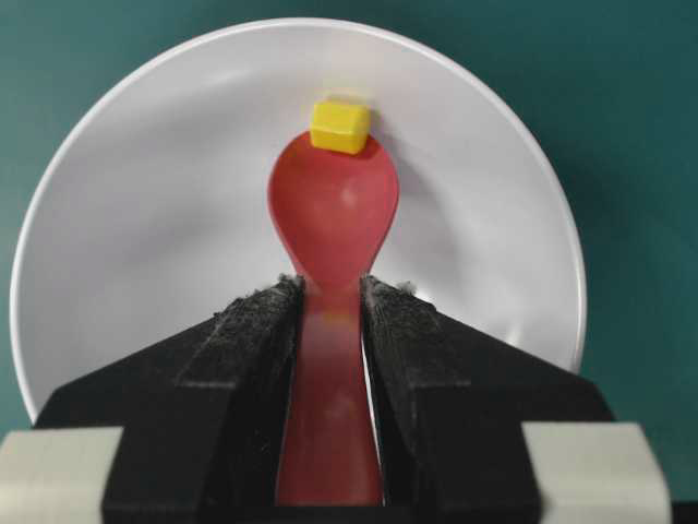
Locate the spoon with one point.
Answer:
(333, 209)

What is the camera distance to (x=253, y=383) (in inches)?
4.05

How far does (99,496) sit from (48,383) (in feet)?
0.426

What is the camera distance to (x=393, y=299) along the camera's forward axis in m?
0.133

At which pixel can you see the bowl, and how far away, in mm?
(141, 217), 223 mm

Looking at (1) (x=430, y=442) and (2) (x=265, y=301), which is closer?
(1) (x=430, y=442)

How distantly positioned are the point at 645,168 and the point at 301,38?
0.434 ft

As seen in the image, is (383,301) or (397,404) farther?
(383,301)

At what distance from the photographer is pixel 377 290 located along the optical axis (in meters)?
0.141

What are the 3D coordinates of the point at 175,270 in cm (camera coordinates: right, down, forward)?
(-5.6, -0.1, 23.4)

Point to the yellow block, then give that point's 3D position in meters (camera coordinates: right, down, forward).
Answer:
(339, 126), at (-0.001, -0.041, 0.200)

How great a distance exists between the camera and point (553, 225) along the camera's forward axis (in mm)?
191

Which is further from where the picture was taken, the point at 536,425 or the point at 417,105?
the point at 417,105

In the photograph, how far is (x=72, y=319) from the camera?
206 mm

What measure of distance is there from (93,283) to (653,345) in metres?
0.187

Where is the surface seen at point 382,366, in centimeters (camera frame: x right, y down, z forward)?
(0.7, 1.7, 12.9)

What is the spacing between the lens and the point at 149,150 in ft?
0.712

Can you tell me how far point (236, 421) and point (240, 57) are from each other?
14.5cm

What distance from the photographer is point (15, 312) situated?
19.1 centimetres

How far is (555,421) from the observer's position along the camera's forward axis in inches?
3.12
